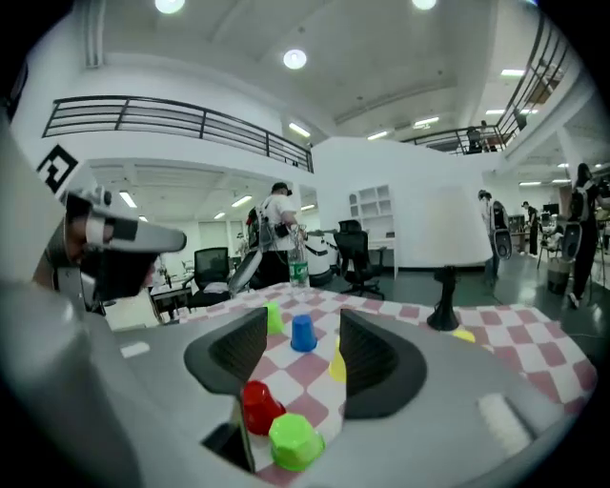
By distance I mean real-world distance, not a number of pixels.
Prompt: How far apart, point to point, are point (281, 243) and point (173, 295)? Roughly is fine.
Response: The straight-line distance between point (281, 243) and point (173, 295) is 6 ft.

Prompt: Is it point (281, 243) or point (378, 153) that's closer to the camera?
Response: Between point (378, 153) and point (281, 243), the nearer to the camera turns out to be point (281, 243).

Prompt: Which is closer: point (365, 196), point (173, 295)?
Response: Point (365, 196) and point (173, 295) differ in depth, and the closer of them is point (173, 295).

